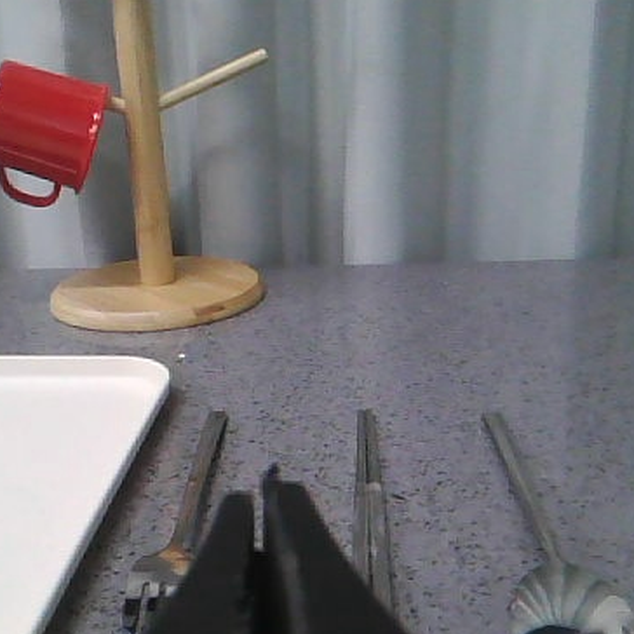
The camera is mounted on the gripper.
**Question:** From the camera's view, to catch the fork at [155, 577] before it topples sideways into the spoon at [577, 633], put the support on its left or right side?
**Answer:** right

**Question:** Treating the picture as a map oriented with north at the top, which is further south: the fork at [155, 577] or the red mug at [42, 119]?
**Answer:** the fork

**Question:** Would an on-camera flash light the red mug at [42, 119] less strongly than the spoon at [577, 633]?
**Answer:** yes

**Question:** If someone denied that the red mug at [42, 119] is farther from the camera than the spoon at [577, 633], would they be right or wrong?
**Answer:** wrong

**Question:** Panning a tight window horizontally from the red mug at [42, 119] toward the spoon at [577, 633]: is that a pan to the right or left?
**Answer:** right

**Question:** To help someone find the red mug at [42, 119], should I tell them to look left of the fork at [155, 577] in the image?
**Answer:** yes

